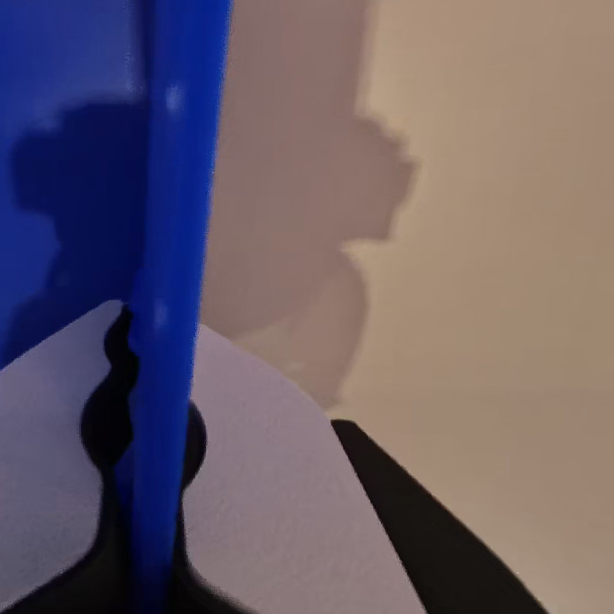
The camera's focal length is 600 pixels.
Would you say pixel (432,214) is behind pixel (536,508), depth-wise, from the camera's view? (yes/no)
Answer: no
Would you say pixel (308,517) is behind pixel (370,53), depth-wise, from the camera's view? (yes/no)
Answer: no
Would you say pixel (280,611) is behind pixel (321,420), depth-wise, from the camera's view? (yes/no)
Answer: no
